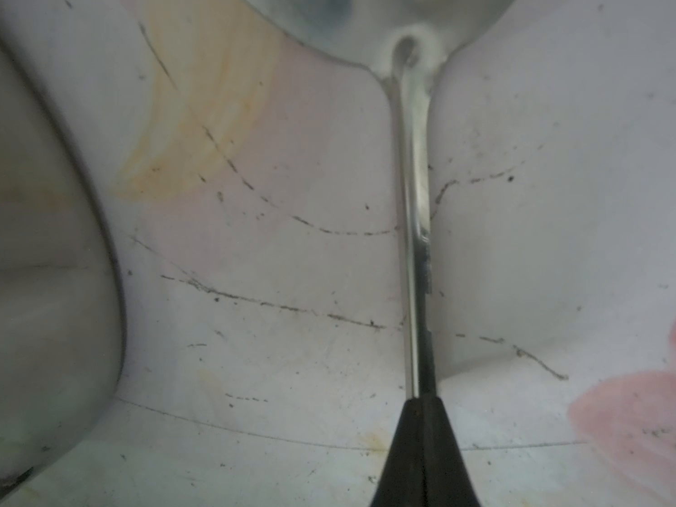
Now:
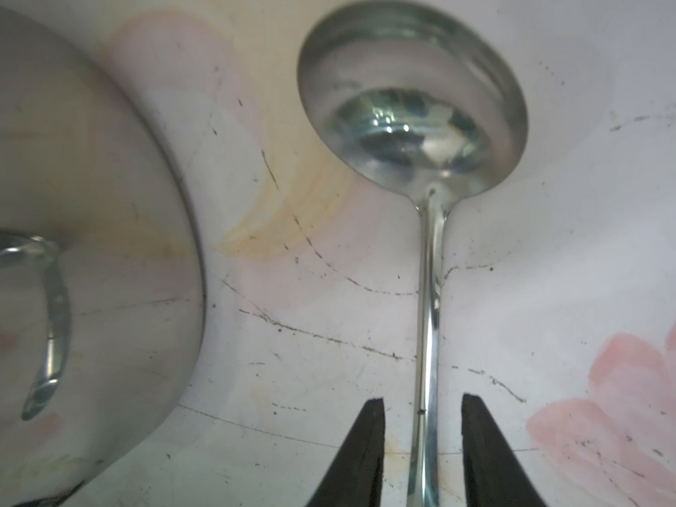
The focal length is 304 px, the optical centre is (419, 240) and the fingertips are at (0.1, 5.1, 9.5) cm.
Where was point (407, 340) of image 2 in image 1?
[389, 301]
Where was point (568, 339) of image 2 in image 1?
[638, 282]
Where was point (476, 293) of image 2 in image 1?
[488, 221]
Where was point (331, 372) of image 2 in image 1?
[291, 351]
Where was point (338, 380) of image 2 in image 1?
[302, 360]
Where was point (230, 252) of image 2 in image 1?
[132, 194]
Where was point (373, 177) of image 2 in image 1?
[304, 28]
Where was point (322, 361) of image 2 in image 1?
[278, 338]
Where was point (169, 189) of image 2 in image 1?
[27, 109]
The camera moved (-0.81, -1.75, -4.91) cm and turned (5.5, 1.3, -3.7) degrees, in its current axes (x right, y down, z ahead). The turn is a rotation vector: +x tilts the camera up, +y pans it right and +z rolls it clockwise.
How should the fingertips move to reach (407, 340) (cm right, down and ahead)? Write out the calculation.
Match in image 1: (389, 301)
Lens distortion: small
Without the rotation = (389, 301) rotated by (-5.5, -1.3, 3.7) degrees = (376, 330)
Shift in x = 376 - 407 = -31 px
Pixels from centre = 376 - 419 = -43 px
Depth = (focal length * move right - pixels from centre * move ahead) / shift = (304 * (-0.81) - (-43) * (-4.91)) / (-31) = (-246.24 - 211.13) / (-31) = -457.37 / (-31) = 14.8 cm
Right of the camera ≈ -0.6 cm
Down from the camera ≈ 4.5 cm
From the fingertips = (right, down, depth) - fingertips = (-0.6, 4.5, 14.8) - (0.1, 5.1, 9.5) = (-0.7, -0.6, 5.3) cm
Would closing now pinch that exact spot? no
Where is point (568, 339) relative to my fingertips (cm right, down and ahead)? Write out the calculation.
Match in image 1: (638, 282)
Lens distortion: small
Without the rotation = (638, 282) rotated by (-5.5, -1.3, 3.7) degrees = (628, 325)
Shift in x = 628 - 568 = 60 px
Pixels from centre = 628 - 419 = 209 px
Depth = (focal length * move right - pixels from centre * move ahead) / shift = (304 * (-0.81) - 209 * (-4.91)) / 60 = (-246.24 - (-1026.19)) / 60 = 779.95 / 60 = 13.0 cm
Right of the camera ≈ 6.4 cm
Down from the camera ≈ 4.0 cm
From the fingertips = (right, down, depth) - fingertips = (6.4, 4.0, 13.0) - (0.1, 5.1, 9.5) = (6.3, -1.1, 3.5) cm
Would closing now pinch that exact spot? no
